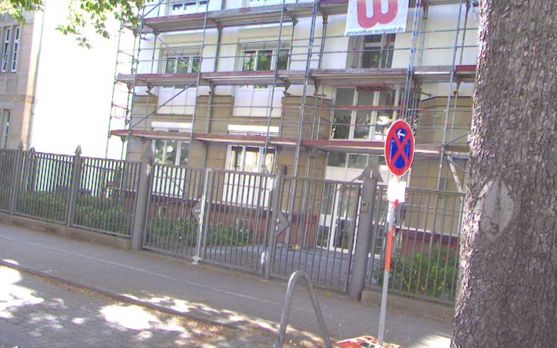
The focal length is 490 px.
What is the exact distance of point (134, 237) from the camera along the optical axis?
36.8 feet

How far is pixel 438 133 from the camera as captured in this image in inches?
541

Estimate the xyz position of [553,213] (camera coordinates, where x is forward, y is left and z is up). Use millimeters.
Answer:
(3085, -1767, -243)

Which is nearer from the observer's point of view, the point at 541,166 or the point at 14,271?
the point at 541,166

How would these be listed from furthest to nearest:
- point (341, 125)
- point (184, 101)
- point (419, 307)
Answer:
point (184, 101) → point (341, 125) → point (419, 307)

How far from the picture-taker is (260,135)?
1713 cm

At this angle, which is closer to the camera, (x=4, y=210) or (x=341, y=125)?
(x=341, y=125)

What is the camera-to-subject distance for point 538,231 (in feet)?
10.1

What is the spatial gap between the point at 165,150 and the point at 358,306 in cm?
1315

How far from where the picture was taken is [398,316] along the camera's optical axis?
7415 millimetres

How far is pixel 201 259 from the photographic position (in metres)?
10.2

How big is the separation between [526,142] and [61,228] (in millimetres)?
11788

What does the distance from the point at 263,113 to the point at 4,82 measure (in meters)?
15.7

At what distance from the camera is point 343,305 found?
7.78 metres

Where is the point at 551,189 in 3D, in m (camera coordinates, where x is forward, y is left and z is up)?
(3.10, -1.76, -0.09)

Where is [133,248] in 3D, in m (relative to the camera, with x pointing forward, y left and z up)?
(11.15, 3.26, -1.63)

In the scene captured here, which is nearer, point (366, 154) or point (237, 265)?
point (237, 265)

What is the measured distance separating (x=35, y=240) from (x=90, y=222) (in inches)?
56.4

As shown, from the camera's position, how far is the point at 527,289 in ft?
10.0

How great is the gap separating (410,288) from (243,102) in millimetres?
11030

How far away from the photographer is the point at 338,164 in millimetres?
16916

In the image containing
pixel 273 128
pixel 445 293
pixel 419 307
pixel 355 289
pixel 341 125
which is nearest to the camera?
pixel 419 307

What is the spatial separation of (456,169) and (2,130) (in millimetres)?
22161
